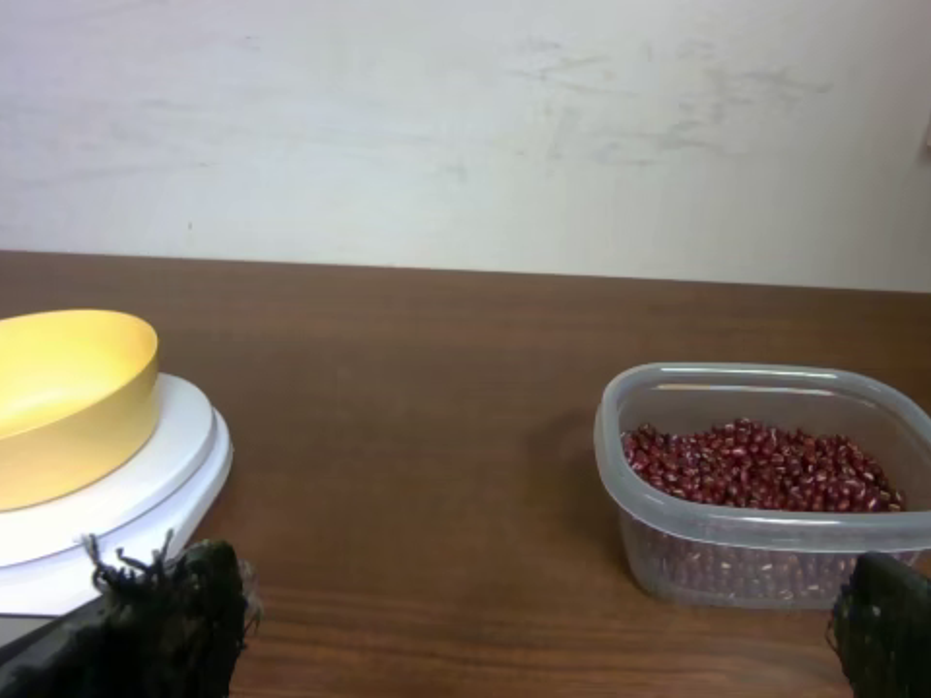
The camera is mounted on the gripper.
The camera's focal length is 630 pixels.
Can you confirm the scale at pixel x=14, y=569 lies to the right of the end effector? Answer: no
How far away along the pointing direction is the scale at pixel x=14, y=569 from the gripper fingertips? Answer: approx. 129 millimeters
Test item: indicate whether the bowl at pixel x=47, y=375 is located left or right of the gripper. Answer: left
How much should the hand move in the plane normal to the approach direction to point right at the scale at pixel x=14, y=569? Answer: left: 229 millimeters; down: 125 millimeters
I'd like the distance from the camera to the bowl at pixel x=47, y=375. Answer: approx. 338 millimeters
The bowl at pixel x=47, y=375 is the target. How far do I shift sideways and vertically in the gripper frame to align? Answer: left: 274 millimeters; down: 83 millimeters
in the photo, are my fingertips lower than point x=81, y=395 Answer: yes
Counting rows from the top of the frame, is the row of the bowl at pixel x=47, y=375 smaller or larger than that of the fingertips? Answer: smaller
